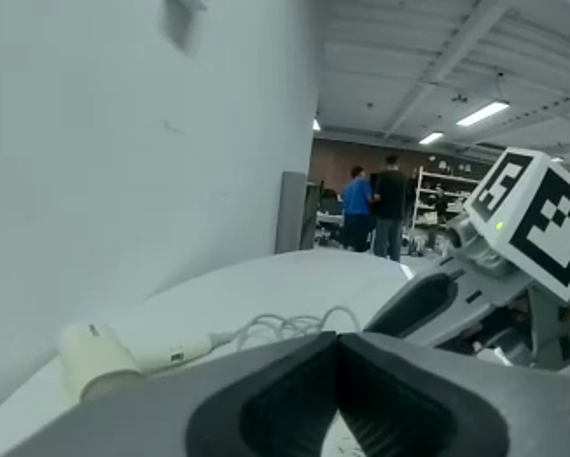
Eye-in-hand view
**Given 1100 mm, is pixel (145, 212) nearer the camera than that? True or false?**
true

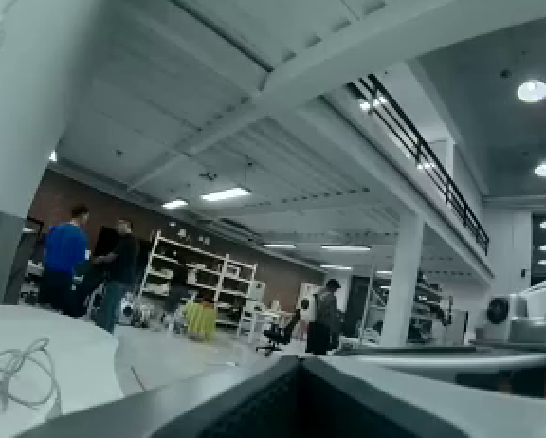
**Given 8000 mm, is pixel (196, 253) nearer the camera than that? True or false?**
true

